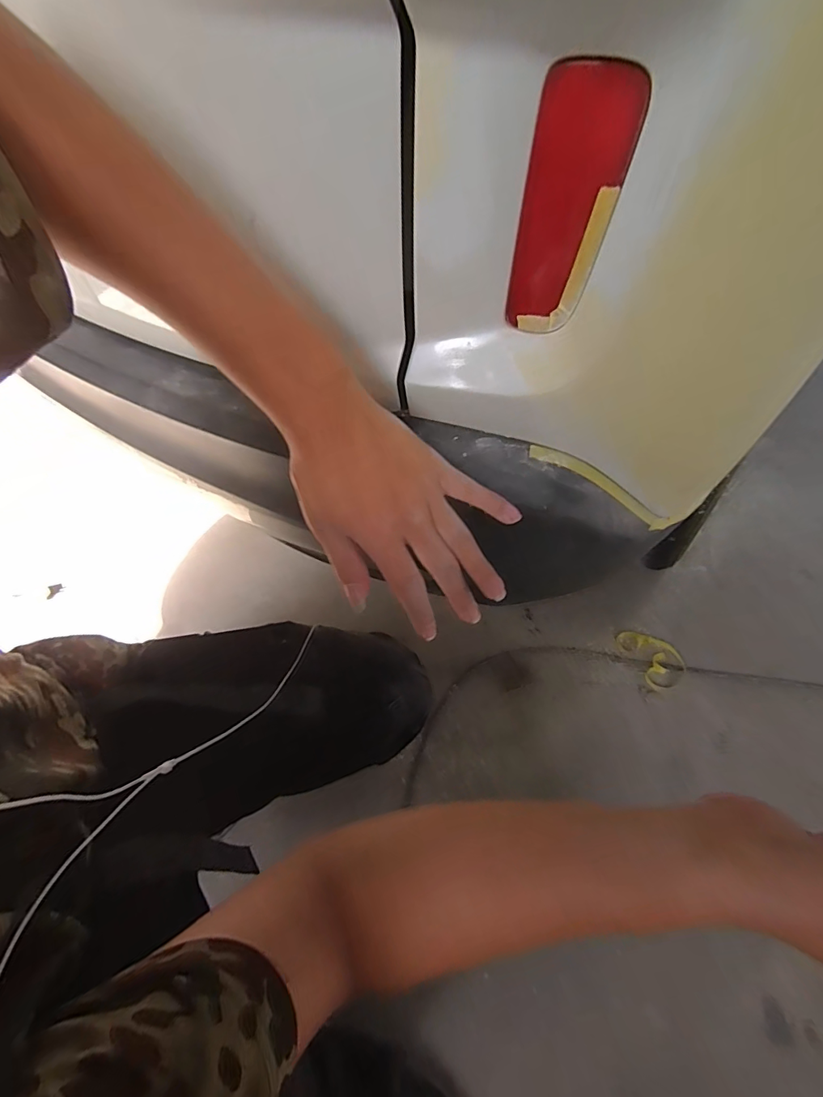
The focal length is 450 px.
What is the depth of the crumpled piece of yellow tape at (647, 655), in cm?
83.3
